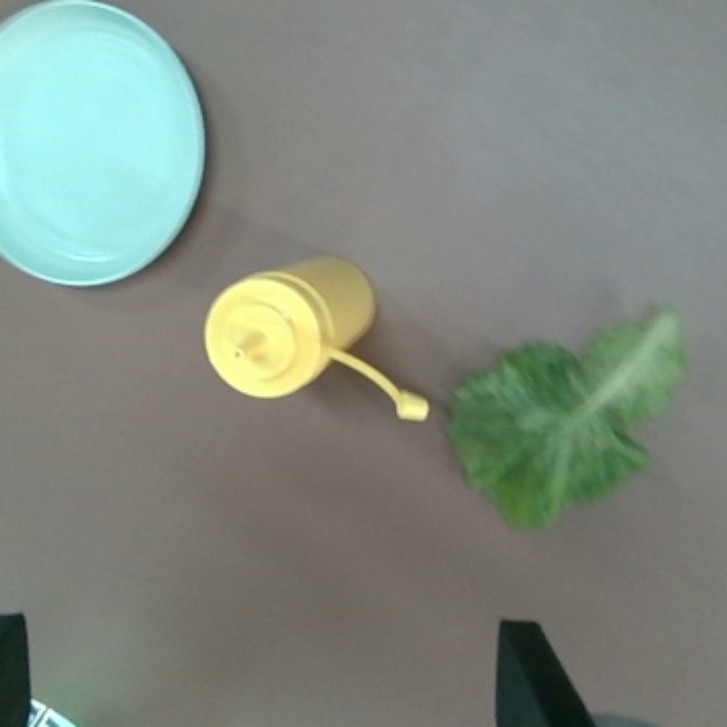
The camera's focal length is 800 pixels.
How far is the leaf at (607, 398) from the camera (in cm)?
51.6
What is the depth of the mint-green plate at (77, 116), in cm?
56.2
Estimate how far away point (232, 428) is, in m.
0.594
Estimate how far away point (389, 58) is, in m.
0.527
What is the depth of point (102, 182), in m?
0.586
